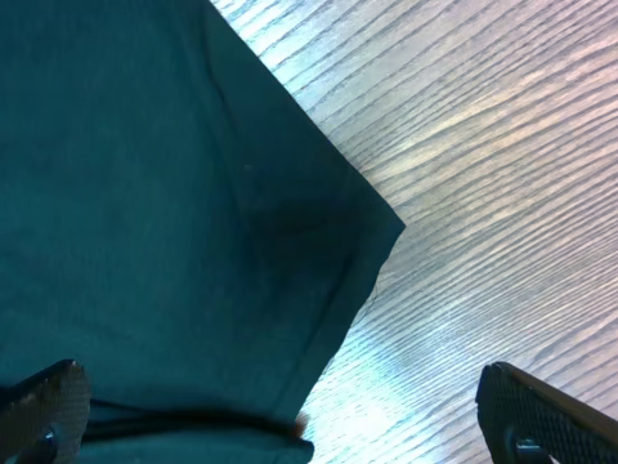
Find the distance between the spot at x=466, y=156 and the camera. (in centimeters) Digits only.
25.7
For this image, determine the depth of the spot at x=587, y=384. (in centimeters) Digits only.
29.5
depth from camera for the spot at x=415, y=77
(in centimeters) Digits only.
24.5
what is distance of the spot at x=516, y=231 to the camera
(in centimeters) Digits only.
26.9
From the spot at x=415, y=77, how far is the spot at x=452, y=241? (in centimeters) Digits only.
10.2
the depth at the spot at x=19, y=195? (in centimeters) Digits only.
24.4
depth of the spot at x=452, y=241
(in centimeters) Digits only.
26.8
